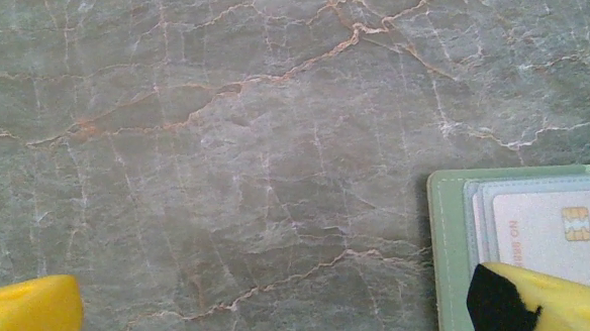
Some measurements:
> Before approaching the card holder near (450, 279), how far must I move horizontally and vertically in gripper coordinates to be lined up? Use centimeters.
6.5 cm right / 3.9 cm down
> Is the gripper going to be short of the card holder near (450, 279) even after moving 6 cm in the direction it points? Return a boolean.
false
